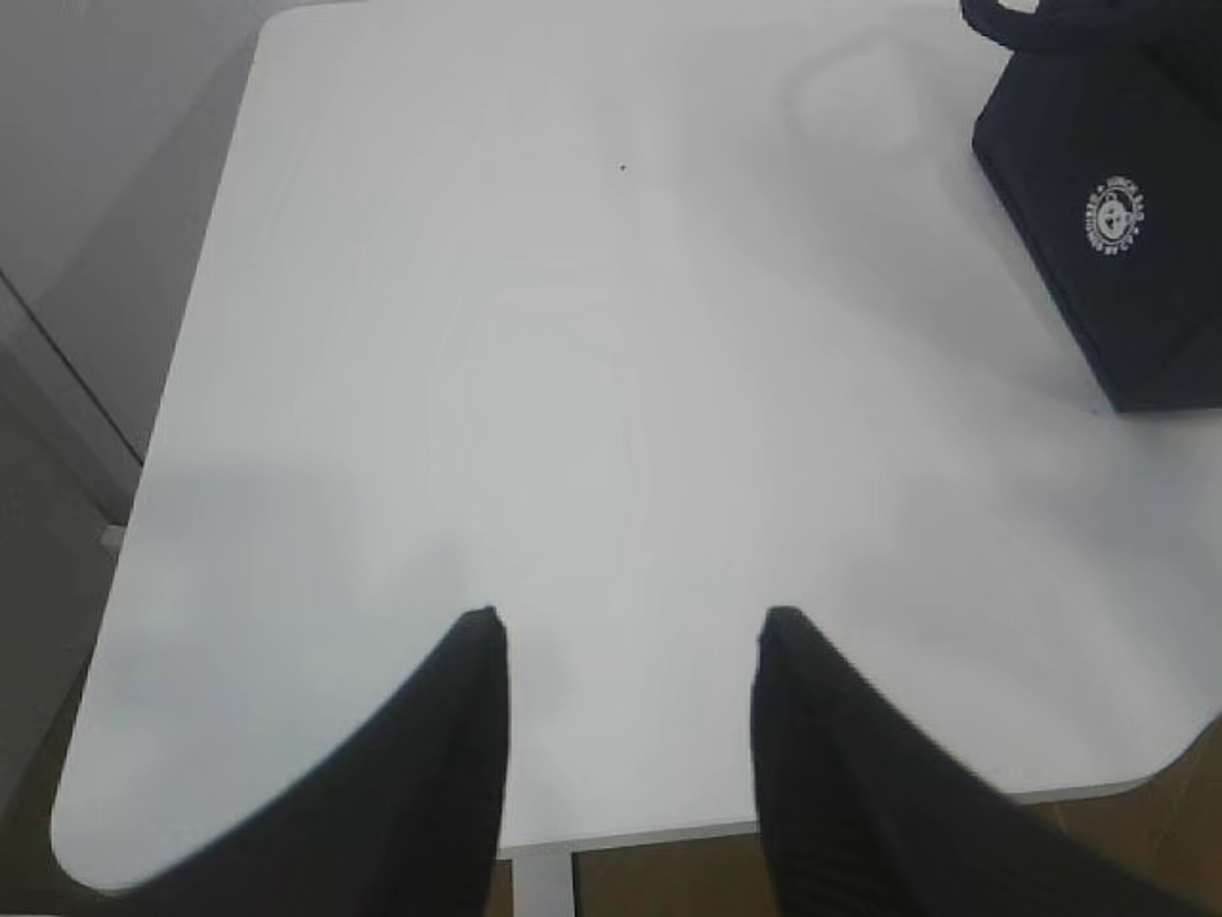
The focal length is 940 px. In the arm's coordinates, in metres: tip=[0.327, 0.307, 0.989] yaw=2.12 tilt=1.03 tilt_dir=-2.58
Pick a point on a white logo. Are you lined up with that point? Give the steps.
White logo: pixel (1117, 205)
Spot straight below the gripper: below the image
Error right in the image ≈ 0.217 m
Error up in the image ≈ 0.295 m
Image right, in the arm's axes = (cos(yaw), sin(yaw)) = (cos(2.12), sin(2.12)) = (-0.522, 0.853)
Image up, in the arm's axes = (-sin(yaw), cos(yaw)) = (-0.853, -0.522)
Move = error right × image right + error up × image up = 0.217 × (-0.522, 0.853) + 0.295 × (-0.853, -0.522) = (-0.365, 0.031) m
Goal = tip + move = (0.327, 0.307) + (-0.365, 0.031) = (-0.038, 0.338) m
Distance to move = √((-0.365)² + 0.031²) = 0.366 m
Lined up (within 0.02 m)? 0.366 ≥ 0.02, so no
